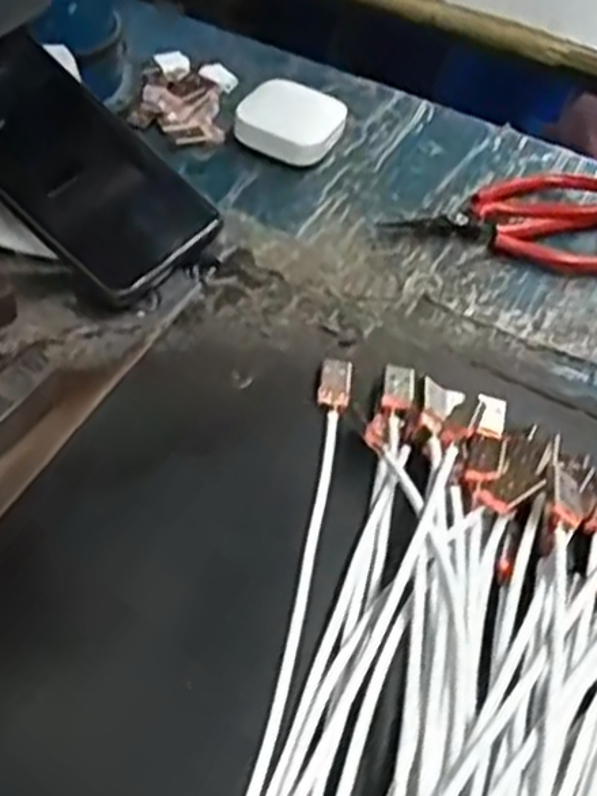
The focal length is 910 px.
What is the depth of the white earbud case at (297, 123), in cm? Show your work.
Opposite edges: (239, 102), (337, 141)
Physical size ≈ 5.3 cm
Apparent size = sqrt((337 - 239)^2 + (141 - 102)^2) = 105 px
Distance from the camera = focal length * physical size / apparent size = 910 * 5.3 / 105 = 45.9 cm
